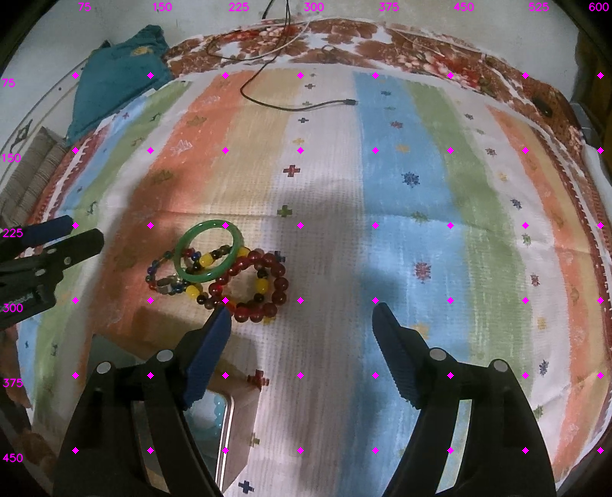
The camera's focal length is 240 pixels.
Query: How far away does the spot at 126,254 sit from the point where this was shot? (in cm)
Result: It's about 23.1 cm away.
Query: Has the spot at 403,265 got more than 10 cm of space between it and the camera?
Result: Yes.
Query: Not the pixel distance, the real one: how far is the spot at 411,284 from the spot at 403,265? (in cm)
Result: They're about 2.0 cm apart.
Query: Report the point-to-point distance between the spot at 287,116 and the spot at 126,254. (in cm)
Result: I'd say 30.2 cm.
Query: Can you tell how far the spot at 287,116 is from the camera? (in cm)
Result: Somewhere near 32.2 cm.
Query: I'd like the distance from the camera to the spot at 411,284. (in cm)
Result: Estimated at 20.3 cm.
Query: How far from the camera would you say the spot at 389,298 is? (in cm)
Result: Around 19.9 cm.
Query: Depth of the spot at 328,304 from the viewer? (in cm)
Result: About 20.1 cm.
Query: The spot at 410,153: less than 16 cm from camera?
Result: No.
